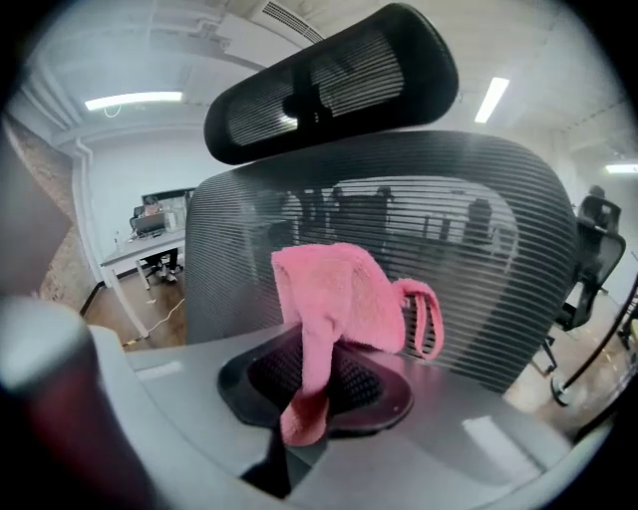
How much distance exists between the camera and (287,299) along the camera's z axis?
10.2 cm

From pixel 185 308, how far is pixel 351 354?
0.33 m

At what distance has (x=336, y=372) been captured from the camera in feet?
0.27

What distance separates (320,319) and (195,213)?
0.30 meters

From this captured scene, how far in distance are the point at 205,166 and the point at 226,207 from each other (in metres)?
3.52

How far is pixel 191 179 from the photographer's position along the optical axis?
7.472 feet

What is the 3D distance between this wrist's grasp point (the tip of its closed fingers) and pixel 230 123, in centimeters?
28.9

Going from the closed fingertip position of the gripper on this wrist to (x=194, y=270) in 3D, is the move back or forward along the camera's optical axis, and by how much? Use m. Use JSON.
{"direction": "forward", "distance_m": 0.117}

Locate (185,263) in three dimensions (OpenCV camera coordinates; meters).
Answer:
(-0.265, 0.024, 0.240)

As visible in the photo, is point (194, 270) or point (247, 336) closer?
point (247, 336)

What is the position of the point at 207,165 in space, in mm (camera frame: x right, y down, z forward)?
(-2293, -1758, 2419)

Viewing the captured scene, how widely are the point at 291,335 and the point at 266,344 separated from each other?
1.8cm

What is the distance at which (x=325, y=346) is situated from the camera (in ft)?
0.27

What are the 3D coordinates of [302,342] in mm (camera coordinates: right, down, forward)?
(-11, 58, 87)

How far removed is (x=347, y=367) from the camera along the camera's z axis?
7.4 centimetres

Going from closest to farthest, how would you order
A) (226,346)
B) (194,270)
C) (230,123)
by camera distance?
(226,346), (230,123), (194,270)

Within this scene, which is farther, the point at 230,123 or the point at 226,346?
the point at 230,123

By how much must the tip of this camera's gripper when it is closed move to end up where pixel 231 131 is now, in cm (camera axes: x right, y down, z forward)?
(-13.1, -24.0, 7.2)

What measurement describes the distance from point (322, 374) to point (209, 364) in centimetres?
7.1

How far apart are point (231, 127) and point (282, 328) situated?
0.914 feet

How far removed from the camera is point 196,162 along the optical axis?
7.307 ft

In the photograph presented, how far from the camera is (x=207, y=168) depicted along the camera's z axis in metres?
2.44

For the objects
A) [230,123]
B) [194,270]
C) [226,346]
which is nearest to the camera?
[226,346]

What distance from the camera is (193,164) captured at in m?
2.20

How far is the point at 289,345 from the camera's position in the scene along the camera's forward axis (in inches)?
3.08
